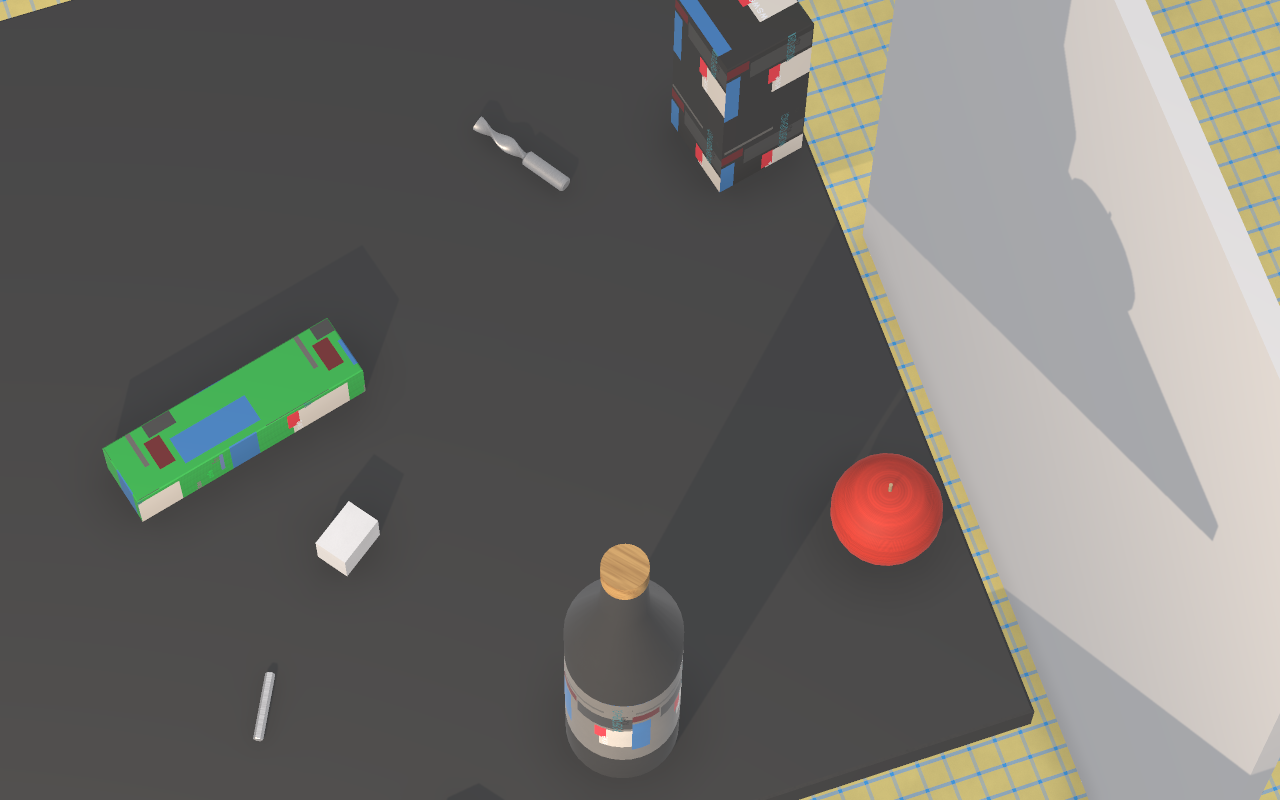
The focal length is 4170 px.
distance from camera to the bottle at (623, 668)?
a: 9.0 meters
b: 1.4 meters
c: 2.6 meters
d: 4.8 meters
c
Need the farther of the box at (740, 83) and the point at (955, 759) from the camera.
a: the point at (955, 759)
b: the box at (740, 83)
a
How far does the point at (874, 746) lie from the point of view of this shot?
a: 2.8 meters
b: 7.9 meters
c: 1.7 meters
d: 4.7 meters
a
depth from camera for the point at (838, 317)
a: 1.8 meters
b: 2.9 meters
c: 4.7 meters
b
Does the block at (347, 538) sit beyond the 4 meters mark from the camera?
a: No
b: Yes
a
How far would I have to move to get from the box at (740, 83) to the bottle at (623, 668) in a straight line?
0.4 meters
